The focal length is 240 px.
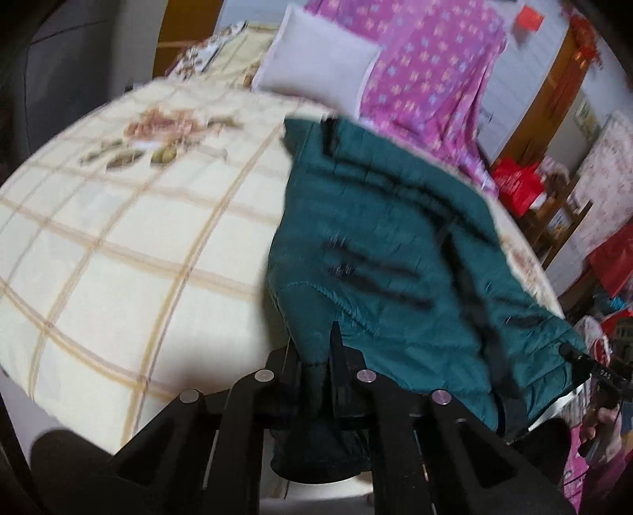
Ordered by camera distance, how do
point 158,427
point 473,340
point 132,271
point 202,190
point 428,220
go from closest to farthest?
1. point 158,427
2. point 132,271
3. point 473,340
4. point 202,190
5. point 428,220

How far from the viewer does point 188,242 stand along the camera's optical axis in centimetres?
20.8

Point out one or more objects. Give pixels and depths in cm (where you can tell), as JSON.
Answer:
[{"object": "white pillow", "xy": [317, 67], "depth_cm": 62.7}, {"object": "purple patterned blanket", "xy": [431, 67]}, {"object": "dark green quilted jacket", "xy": [380, 238], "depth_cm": 26.9}]

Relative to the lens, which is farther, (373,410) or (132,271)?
(132,271)

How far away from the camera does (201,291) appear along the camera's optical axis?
0.603ft

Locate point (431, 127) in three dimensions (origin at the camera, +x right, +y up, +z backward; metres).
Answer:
(0.540, 0.646, -0.919)

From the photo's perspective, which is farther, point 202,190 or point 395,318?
point 202,190

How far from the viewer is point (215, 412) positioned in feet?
0.206

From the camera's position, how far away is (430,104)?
0.850 meters

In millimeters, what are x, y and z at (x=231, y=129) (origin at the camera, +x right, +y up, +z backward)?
(-156, 251, -380)

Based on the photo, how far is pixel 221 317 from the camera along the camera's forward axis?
177 mm

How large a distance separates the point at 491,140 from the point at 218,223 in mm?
1582

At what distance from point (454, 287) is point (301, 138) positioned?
1.004 feet

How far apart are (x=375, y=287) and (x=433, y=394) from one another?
0.154 m

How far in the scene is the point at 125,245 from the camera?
17.9 centimetres

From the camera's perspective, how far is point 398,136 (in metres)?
0.906

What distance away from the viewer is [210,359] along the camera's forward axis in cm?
15.5

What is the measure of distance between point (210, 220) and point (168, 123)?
0.300 metres
